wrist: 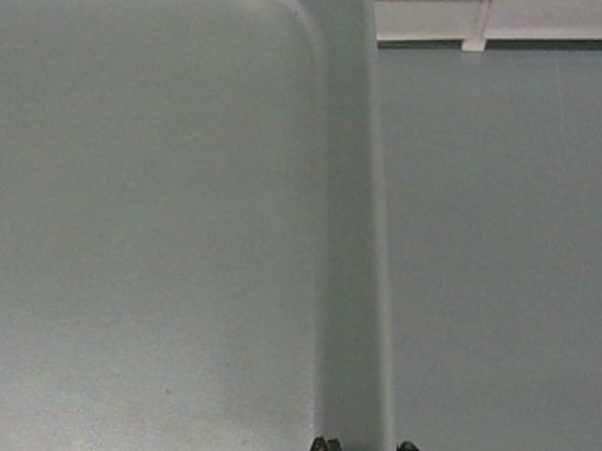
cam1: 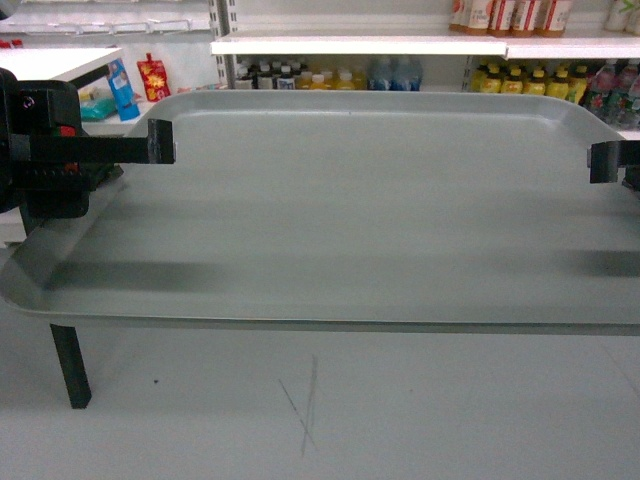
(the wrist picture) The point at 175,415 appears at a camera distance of 104 mm.
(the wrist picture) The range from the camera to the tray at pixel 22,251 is 121 mm.
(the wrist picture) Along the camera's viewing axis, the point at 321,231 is 123 mm out.
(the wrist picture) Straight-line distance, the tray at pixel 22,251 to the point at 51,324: 16 mm.
